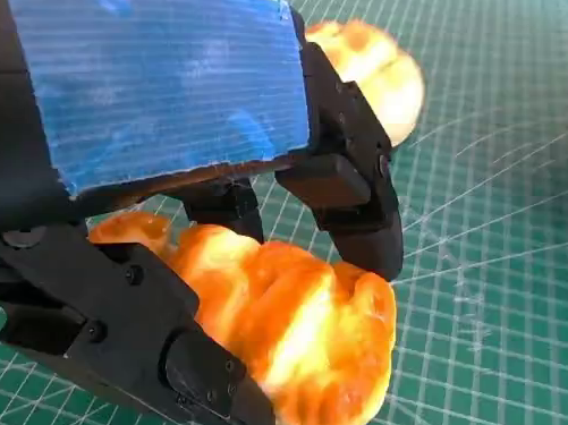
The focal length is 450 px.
Where along the depth axis is pixel (x=193, y=249), counting from the camera? Answer in inches. Use a full sentence.
Answer:
The distance from the camera to pixel (x=193, y=249) comes out to 5.2 inches.
How far does the camera sit from the round bun @ (x=379, y=61)? Answer in inches. Use a full sentence.
Answer:
The distance between the lens and the round bun @ (x=379, y=61) is 8.6 inches.
From this vantage point, how far off is pixel (x=90, y=110)? Answer in inches. Use a full sentence.
Answer:
The distance from the camera to pixel (x=90, y=110) is 2.3 inches.
Could you estimate how far pixel (x=273, y=237) is from the camera? Answer in inches. Use a full sentence.
Answer:
From the look of it, pixel (x=273, y=237) is 8.1 inches from the camera.
Depth reading at pixel (x=404, y=392)? Answer in inches. Use a full sentence.
Answer:
Looking through the camera, pixel (x=404, y=392) is about 6.2 inches away.
Distance of pixel (x=369, y=340) from the lens? Answer in inches. Use a full sentence.
Answer:
The camera depth at pixel (x=369, y=340) is 5.2 inches.
Give an estimate of the distance between the round bun @ (x=379, y=61) and pixel (x=193, y=249). Answer in inches. Use a full sentence.
Answer:
From the round bun @ (x=379, y=61) to pixel (x=193, y=249) it is 5.6 inches.
Depth of pixel (x=331, y=413) from the viewer? Answer in inches. Use a full sentence.
Answer:
The range from the camera to pixel (x=331, y=413) is 4.8 inches.
